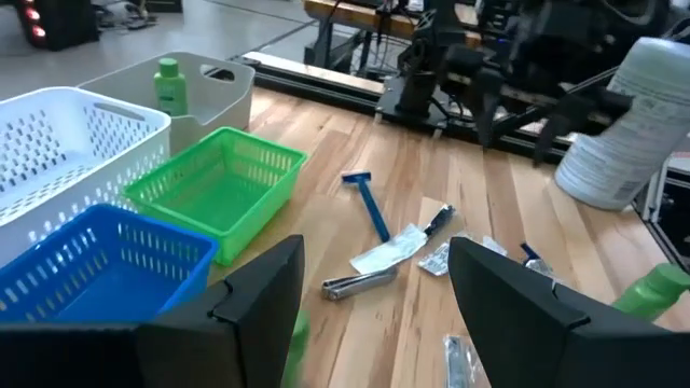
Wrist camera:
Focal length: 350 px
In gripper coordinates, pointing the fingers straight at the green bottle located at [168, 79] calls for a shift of 241 millimeters left and 46 millimeters up.
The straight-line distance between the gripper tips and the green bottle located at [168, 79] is 448 millimeters.
